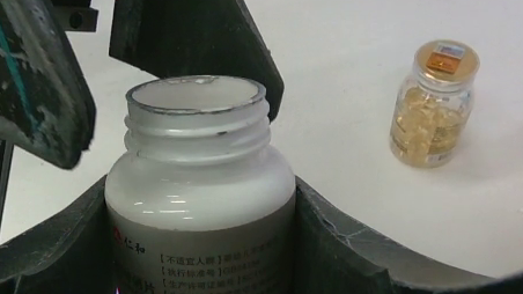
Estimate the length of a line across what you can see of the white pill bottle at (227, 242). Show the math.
True size ≈ 4.4 cm
Endpoints: (113, 242), (292, 242)
Size in pixels = 292 - 113 = 179 px
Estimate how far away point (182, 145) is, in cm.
9.8
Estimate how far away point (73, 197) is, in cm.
39.7
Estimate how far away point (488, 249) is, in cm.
30.5
